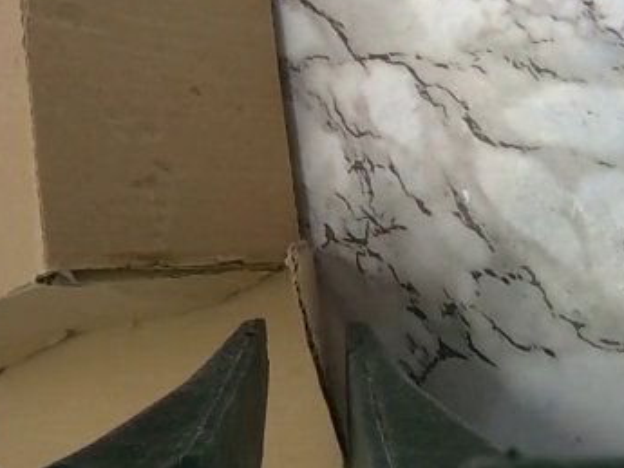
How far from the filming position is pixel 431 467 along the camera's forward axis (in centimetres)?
7.3

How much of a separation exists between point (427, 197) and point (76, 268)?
0.231ft

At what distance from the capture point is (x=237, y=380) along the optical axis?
0.356ft

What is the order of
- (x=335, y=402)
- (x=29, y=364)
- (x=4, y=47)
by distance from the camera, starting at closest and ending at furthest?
(x=4, y=47)
(x=335, y=402)
(x=29, y=364)

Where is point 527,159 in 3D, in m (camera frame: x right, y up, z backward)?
(0.039, 0.014, -0.128)

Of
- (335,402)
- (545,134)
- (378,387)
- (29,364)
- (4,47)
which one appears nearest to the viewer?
(378,387)

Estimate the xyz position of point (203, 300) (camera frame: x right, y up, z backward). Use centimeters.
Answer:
(-2.9, -1.8, -18.8)

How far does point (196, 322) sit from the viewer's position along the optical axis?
202 millimetres

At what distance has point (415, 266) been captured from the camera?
14.9 cm

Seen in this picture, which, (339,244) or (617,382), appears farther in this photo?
(339,244)

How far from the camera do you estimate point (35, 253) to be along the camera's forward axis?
0.133 metres

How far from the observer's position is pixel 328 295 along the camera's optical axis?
0.560ft

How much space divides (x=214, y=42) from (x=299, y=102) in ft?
0.083

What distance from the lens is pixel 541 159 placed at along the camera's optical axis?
0.126 metres

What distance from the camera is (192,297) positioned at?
180 mm

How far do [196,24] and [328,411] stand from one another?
3.72 inches

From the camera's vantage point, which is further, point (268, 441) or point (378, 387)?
point (268, 441)

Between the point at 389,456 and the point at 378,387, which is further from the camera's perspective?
the point at 378,387

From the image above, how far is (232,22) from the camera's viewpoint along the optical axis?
17.0 centimetres

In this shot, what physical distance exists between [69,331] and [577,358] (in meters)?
0.165

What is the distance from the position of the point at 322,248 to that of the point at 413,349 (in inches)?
1.39

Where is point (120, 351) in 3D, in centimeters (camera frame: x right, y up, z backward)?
(-6.3, -3.9, -23.5)

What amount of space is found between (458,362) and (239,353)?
4.6 centimetres
